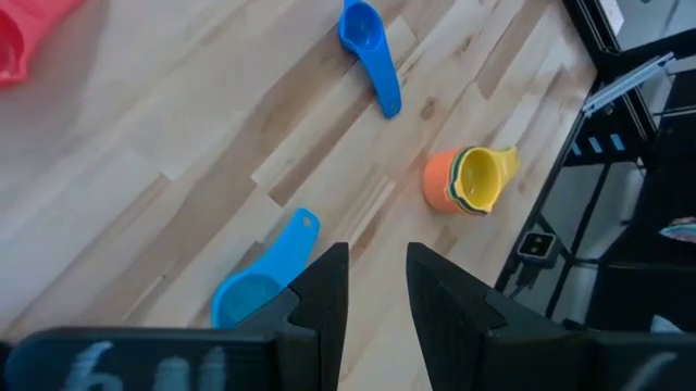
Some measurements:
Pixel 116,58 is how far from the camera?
281 millimetres

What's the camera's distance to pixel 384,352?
409 millimetres

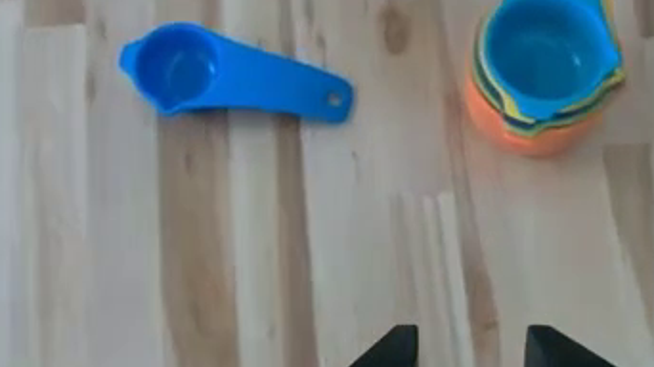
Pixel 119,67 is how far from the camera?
421 millimetres

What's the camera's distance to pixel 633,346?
327 millimetres

